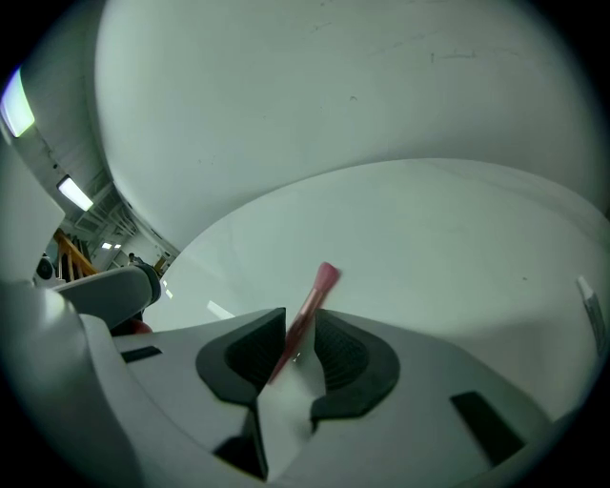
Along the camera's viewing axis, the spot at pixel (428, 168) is 16.7 cm out.
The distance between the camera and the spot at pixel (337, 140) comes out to 24.9 cm.
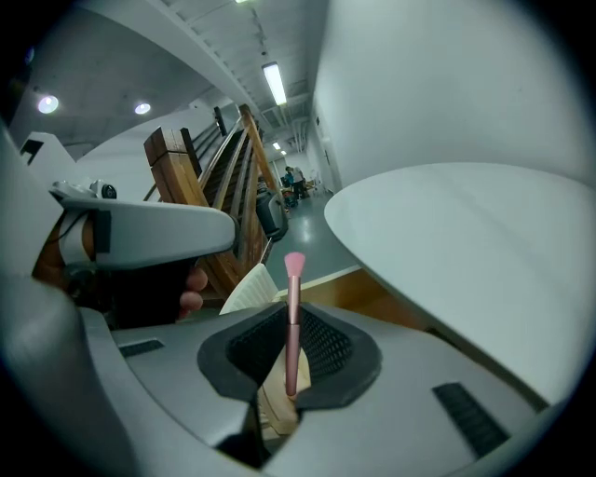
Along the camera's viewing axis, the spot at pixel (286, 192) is 387.7 cm out.
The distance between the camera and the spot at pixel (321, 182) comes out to 416.7 cm.
